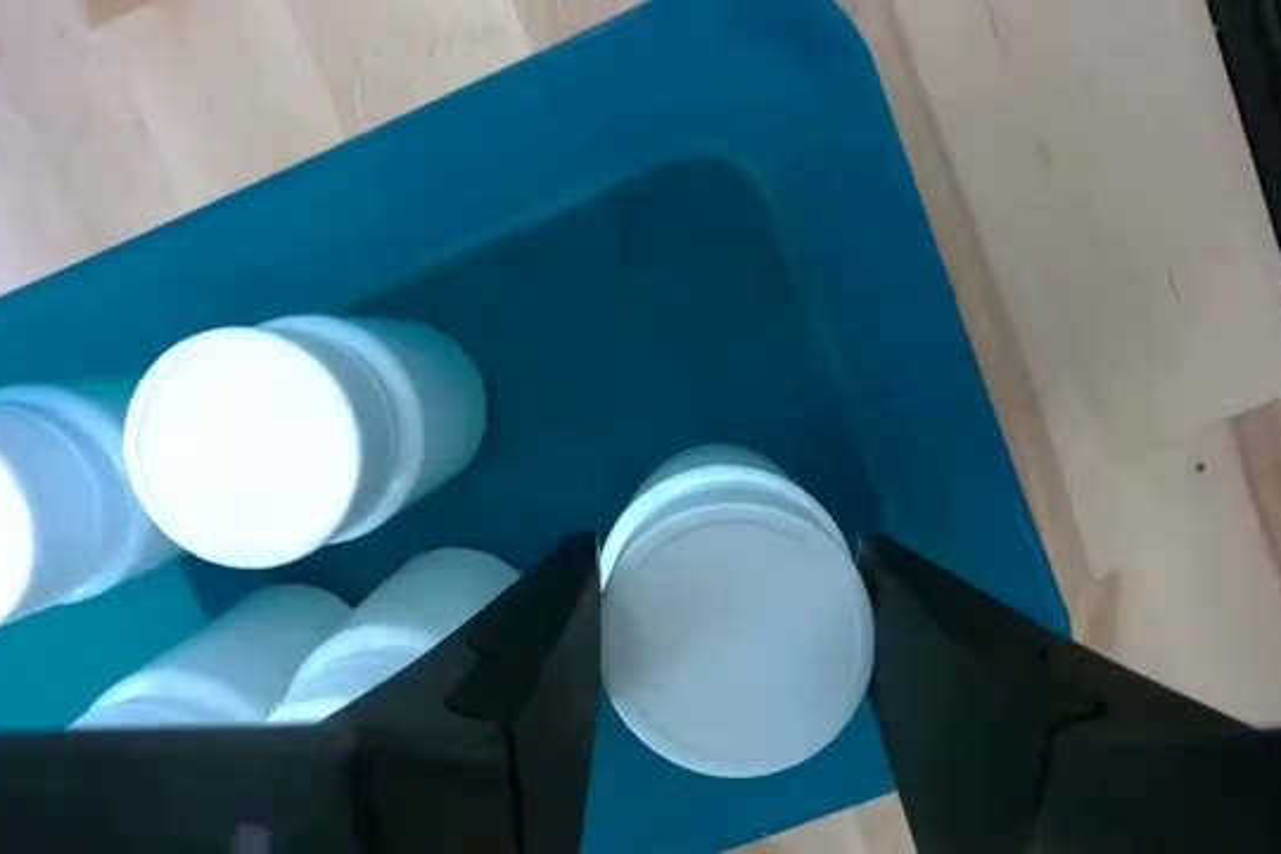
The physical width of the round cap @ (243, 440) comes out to 3.4 cm.
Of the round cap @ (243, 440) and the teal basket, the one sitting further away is the teal basket.
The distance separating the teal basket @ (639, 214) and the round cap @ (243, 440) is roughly 9.9 cm.
